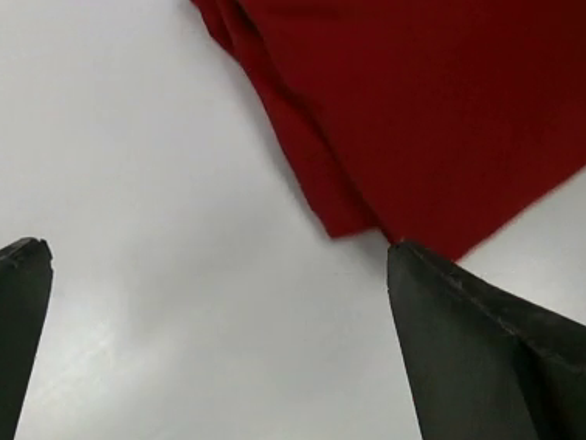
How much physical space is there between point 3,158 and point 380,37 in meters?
0.227

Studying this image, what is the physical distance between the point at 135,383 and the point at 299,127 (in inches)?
6.67

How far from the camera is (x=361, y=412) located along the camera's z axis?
355mm

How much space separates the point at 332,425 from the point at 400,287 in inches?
9.11

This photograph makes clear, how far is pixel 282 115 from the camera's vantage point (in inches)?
13.39

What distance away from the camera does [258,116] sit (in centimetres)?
36.1

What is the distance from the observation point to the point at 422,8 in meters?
0.353

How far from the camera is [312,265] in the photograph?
35.8 cm

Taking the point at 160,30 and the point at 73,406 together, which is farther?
the point at 160,30

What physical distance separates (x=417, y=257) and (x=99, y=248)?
0.817ft

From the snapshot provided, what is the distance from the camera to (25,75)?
34.1cm

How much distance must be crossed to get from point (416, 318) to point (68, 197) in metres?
0.261

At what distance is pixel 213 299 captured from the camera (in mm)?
348

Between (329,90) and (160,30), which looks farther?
(160,30)

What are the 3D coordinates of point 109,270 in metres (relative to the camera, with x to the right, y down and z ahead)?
(-0.105, 0.029, 0.340)

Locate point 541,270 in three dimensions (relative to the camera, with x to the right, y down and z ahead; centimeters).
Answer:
(14.9, 3.0, 38.0)

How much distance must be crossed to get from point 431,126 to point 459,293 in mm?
249

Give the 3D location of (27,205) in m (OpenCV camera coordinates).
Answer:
(-0.152, -0.008, 0.335)

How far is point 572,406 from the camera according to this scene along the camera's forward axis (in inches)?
2.79

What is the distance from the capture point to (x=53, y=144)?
0.340m
